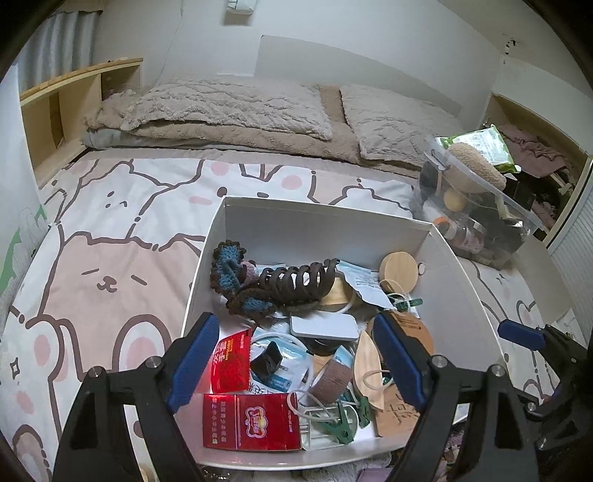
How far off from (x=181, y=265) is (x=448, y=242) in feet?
1.837

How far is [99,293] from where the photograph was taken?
0.236 metres

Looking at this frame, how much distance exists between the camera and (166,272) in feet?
0.976

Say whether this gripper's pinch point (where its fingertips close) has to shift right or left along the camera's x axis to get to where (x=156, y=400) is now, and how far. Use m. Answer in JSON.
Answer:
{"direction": "left", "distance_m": 0.042}

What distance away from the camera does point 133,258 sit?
0.296m

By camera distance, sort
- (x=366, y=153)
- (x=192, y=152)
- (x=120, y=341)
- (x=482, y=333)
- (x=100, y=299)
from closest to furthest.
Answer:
(x=482, y=333) < (x=120, y=341) < (x=100, y=299) < (x=192, y=152) < (x=366, y=153)

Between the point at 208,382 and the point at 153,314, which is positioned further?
the point at 153,314

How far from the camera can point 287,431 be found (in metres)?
0.153

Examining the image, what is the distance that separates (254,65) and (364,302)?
105.7 cm

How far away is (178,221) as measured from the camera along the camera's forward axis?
0.368 meters

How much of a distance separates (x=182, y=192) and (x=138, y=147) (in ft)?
1.109

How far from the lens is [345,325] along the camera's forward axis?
26.3cm

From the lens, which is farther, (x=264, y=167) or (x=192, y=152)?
(x=192, y=152)

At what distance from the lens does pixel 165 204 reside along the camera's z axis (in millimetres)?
389

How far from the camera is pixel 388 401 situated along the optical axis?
0.653 feet

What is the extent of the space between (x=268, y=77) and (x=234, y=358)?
1054mm

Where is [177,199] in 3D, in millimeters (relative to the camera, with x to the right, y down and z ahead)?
(-234, -110, 405)

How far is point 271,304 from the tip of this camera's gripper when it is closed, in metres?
0.129

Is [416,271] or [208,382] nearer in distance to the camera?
[208,382]

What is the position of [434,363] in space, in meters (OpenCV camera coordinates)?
(0.054, 0.041, 0.067)

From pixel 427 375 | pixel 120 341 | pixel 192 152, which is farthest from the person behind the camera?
pixel 192 152

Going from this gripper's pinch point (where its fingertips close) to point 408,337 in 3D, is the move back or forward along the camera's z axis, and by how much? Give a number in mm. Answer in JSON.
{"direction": "back", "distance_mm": 45}

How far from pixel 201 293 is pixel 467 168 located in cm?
48.2

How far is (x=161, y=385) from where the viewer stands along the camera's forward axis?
0.058m

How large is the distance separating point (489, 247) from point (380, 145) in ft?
1.564

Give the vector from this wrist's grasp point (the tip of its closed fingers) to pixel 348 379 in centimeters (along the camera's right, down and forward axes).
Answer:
(5.0, 8.0, 5.3)

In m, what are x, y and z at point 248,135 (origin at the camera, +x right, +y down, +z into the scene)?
(-0.133, -0.350, 0.599)
